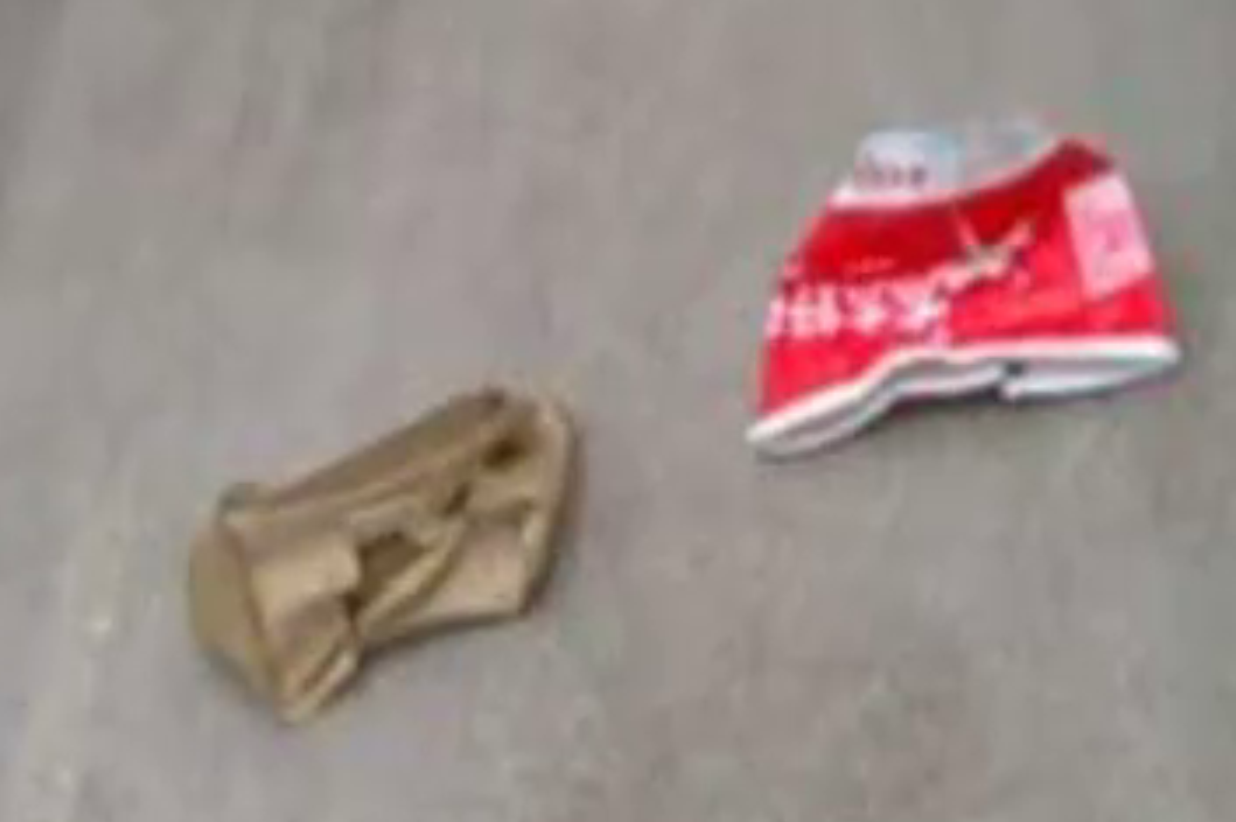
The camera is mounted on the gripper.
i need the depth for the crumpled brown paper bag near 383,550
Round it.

73 centimeters

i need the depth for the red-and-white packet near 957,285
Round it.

69 centimeters

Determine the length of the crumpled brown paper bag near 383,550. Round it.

18 centimeters

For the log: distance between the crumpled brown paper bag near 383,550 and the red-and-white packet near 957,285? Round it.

25 centimeters

